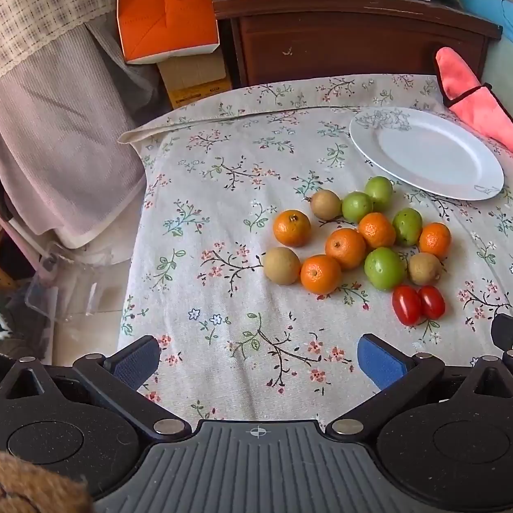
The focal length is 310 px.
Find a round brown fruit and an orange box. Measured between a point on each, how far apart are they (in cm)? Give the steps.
Round brown fruit: at (282, 264), depth ≈ 22.2 cm
Orange box: at (164, 19), depth ≈ 36.6 cm
Gap across the image ≈ 44.2 cm
Depth gap = 36.6 − 22.2 = 14.4 cm
Straight-line distance = √(gap across the image² + depth gap²) = √(44.2² + 14.4²) = 46.5 cm
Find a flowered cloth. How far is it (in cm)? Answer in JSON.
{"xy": [250, 348], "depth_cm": 20.9}
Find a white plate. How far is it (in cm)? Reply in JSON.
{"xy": [421, 148], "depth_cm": 31.7}
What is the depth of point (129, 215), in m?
0.615
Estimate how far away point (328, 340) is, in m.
0.206
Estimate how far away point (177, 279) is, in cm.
25.1
